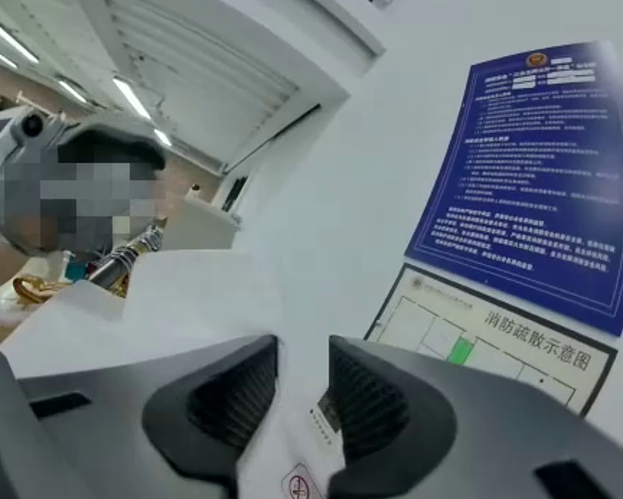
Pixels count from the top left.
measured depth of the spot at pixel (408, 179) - 41 cm
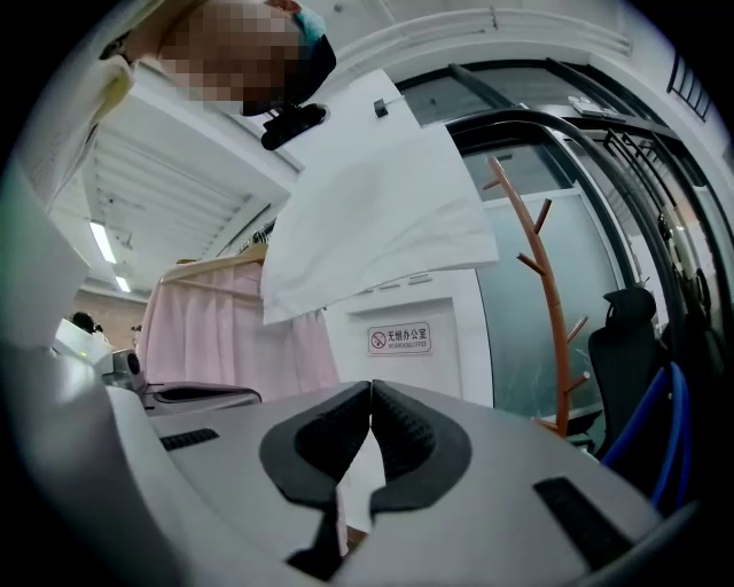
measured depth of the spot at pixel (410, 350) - 60 cm
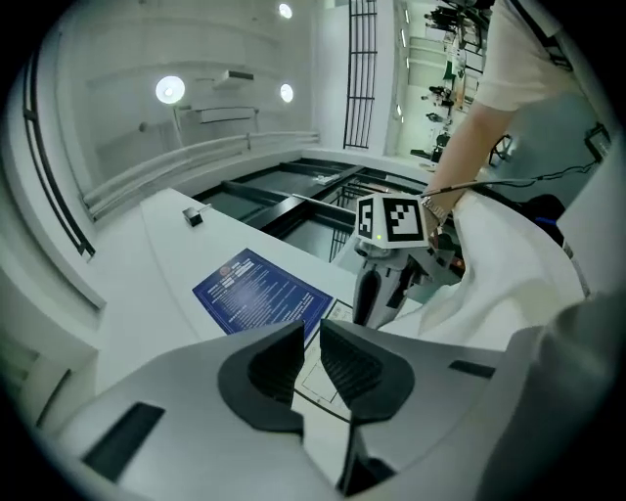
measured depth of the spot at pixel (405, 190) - 239 cm
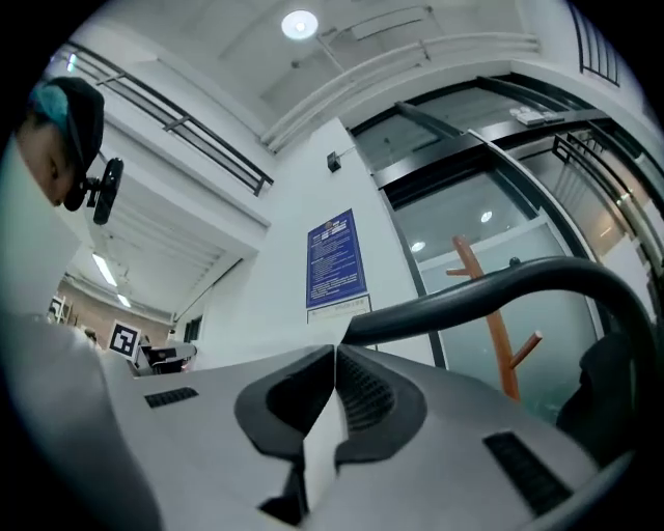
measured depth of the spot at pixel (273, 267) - 103 cm
